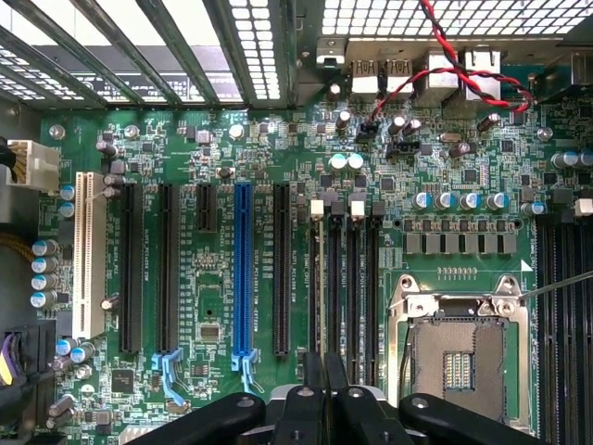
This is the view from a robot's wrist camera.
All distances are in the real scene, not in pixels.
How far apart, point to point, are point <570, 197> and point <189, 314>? 21.7 centimeters
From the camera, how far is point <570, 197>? 19.6 centimeters
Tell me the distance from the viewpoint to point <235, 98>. 19.5 centimeters
